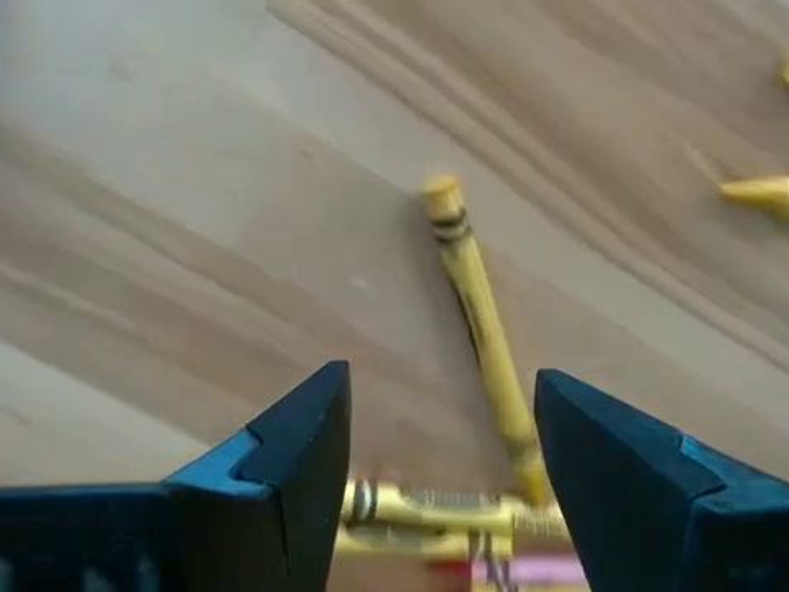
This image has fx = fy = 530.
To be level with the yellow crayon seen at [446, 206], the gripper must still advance 2.6cm.
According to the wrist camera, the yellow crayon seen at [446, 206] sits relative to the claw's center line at 3.2cm up.
